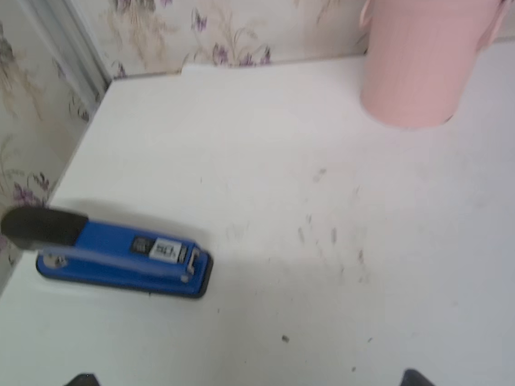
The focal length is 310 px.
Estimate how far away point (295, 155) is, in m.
0.300
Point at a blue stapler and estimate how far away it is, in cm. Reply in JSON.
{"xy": [120, 255], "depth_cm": 21.1}
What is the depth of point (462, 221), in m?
0.232
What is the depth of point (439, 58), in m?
0.237
